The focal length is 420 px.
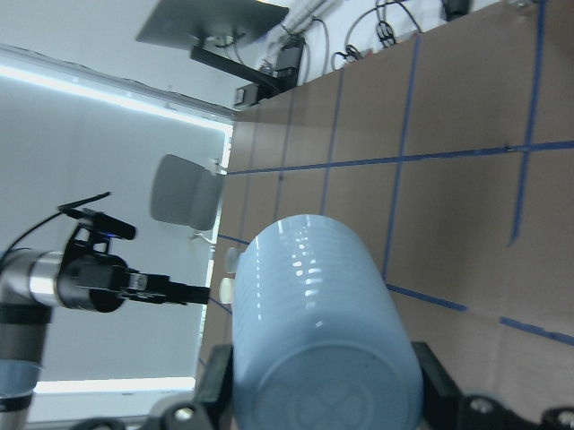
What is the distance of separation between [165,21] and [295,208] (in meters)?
0.67

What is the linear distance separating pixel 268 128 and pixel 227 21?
1.080 ft

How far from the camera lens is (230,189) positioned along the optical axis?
5.073ft

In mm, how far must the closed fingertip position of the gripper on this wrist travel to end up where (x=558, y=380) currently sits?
473

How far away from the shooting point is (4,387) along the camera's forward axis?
53.1cm

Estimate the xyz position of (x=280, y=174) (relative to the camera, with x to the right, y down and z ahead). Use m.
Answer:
(-0.025, -0.119, 1.213)

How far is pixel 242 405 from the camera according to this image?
4.73 inches

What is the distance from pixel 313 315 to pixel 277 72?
1395 mm

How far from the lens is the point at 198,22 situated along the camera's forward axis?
121.3cm

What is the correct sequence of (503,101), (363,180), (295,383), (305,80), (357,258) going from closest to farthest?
(295,383) → (357,258) → (503,101) → (363,180) → (305,80)

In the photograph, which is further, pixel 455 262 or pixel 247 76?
pixel 247 76

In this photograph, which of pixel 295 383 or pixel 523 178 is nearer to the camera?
pixel 295 383

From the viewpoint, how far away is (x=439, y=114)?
71.7cm

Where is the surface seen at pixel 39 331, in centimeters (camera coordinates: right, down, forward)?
(-33.8, 15.8, 56.4)

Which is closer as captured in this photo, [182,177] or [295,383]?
[295,383]

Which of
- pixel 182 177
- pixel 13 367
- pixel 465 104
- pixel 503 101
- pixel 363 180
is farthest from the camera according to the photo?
pixel 182 177

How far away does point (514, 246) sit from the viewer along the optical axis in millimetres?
564

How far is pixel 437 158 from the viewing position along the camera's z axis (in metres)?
0.71

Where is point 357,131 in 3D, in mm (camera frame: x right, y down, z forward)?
(150, -184, 914)

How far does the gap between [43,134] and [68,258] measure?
192.3 centimetres

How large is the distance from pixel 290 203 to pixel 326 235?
962 millimetres

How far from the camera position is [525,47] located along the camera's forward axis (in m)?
0.59

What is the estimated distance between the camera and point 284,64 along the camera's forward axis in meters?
1.38

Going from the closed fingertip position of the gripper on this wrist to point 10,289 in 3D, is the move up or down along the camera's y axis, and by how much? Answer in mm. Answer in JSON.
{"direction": "down", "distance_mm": 40}

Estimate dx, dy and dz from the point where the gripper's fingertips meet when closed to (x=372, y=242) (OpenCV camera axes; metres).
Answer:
(0.153, -0.004, 0.659)

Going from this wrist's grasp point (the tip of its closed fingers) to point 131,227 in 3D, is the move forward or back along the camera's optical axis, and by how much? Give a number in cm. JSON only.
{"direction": "forward", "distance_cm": 43.6}

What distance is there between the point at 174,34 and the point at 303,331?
1.36 m
